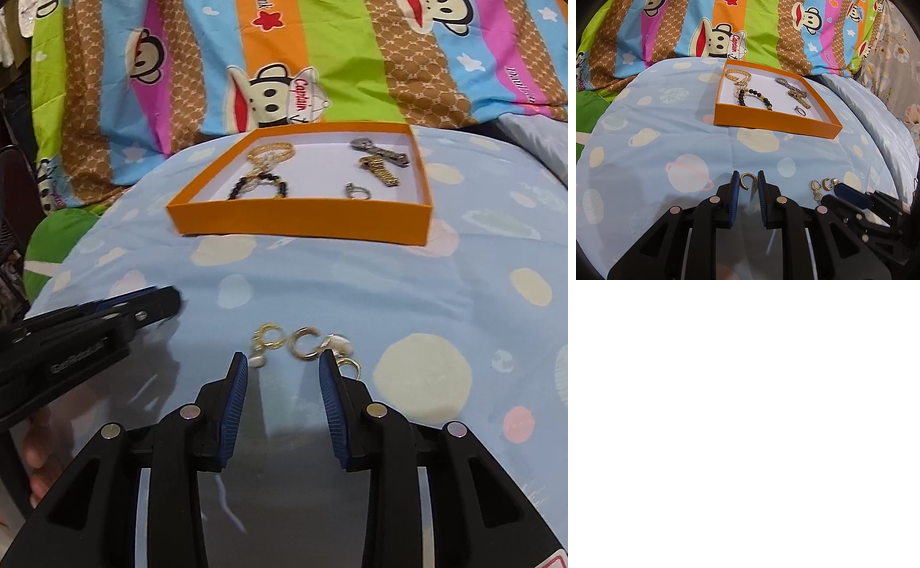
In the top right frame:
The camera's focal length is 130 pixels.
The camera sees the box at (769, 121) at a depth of 16.8 cm.
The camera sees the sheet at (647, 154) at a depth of 11.6 cm.
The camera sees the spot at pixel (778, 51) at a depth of 45.3 cm.
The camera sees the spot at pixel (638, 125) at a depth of 13.5 cm.
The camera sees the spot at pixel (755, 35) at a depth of 39.7 cm.
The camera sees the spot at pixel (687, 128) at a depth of 15.3 cm.
